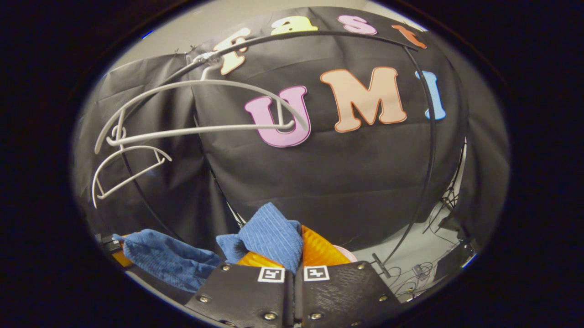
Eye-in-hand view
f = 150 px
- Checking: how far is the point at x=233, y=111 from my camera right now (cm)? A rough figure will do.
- 63 centimetres.
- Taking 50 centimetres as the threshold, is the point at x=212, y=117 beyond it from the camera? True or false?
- True.
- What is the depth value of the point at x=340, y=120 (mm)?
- 557 millimetres.
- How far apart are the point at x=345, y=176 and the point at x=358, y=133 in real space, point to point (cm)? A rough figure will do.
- 24 centimetres.
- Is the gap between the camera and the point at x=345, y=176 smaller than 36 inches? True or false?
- True.
